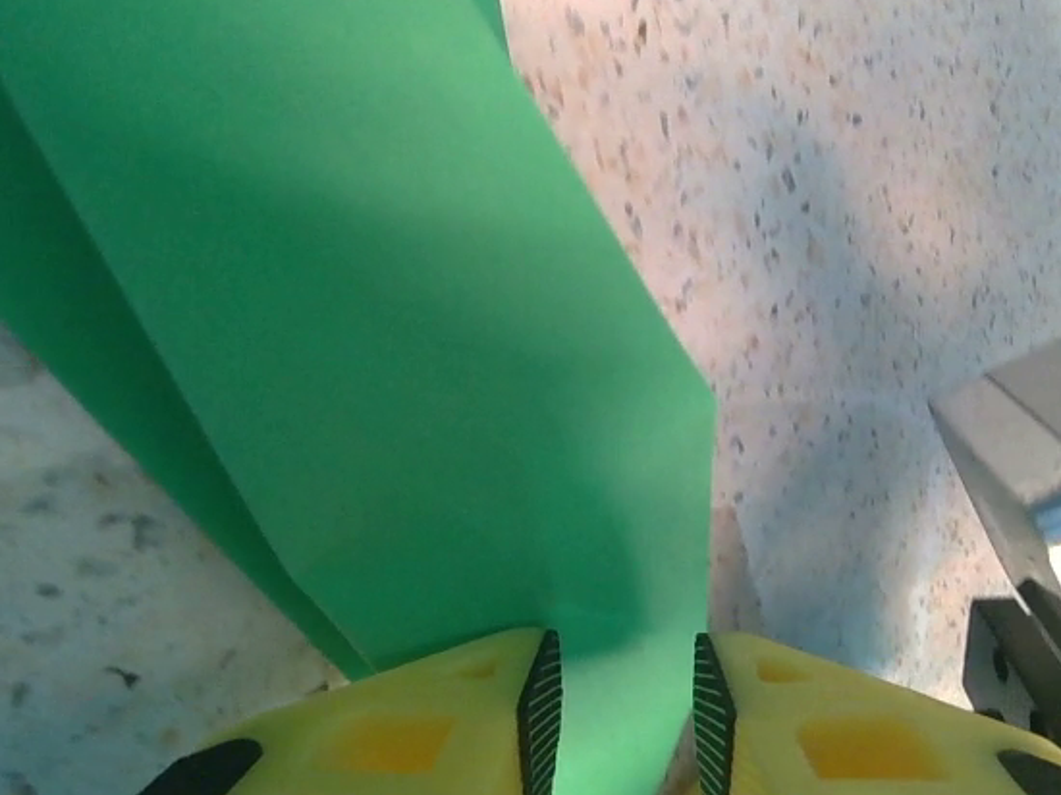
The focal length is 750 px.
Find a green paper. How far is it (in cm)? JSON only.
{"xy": [448, 400], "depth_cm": 9.0}
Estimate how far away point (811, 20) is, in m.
0.144
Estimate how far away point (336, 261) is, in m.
0.081
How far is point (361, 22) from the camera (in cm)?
7.9
